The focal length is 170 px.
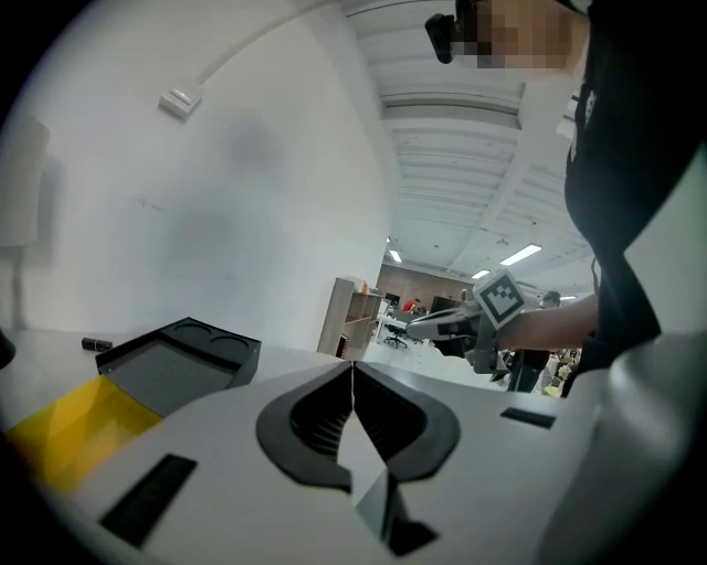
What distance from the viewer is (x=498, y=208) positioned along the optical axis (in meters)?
1.74

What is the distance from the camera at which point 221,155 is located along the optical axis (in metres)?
0.33

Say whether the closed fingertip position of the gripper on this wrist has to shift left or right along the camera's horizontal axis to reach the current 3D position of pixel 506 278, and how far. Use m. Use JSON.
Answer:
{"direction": "right", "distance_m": 0.207}

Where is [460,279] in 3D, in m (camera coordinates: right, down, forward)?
(3.035, -0.025, 4.241)

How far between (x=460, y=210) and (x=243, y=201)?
2.98m

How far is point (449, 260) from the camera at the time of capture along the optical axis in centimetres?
473.2

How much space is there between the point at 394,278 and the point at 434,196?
2.77m

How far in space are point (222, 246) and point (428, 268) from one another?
16.331ft

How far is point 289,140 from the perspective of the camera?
0.51m

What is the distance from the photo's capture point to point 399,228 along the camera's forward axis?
3.79 metres

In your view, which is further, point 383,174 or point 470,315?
point 383,174

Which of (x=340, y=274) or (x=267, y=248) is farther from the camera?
(x=340, y=274)

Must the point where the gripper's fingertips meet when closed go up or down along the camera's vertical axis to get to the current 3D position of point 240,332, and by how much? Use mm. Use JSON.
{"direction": "down", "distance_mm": 140}

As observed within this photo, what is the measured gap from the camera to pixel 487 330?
194mm

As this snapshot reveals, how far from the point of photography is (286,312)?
74.8cm

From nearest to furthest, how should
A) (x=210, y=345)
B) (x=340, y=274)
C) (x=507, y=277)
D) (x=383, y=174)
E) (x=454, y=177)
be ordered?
(x=507, y=277) → (x=210, y=345) → (x=340, y=274) → (x=383, y=174) → (x=454, y=177)

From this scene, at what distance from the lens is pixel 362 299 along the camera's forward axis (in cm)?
131.1

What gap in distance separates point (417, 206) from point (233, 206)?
2943 mm

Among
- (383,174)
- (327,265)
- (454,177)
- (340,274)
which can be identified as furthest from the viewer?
(454,177)

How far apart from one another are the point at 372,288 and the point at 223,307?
1447 millimetres

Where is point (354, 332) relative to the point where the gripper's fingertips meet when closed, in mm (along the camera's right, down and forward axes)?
(5, 449, 1451)

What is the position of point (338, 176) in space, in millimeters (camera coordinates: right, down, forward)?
(-79, -588, 843)

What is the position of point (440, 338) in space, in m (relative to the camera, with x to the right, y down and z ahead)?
(0.137, 0.091, 0.237)

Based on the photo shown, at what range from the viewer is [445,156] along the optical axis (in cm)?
146.8

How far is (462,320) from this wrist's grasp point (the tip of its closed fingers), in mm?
190

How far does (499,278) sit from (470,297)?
0.07 meters

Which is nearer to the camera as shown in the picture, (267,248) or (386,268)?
(267,248)
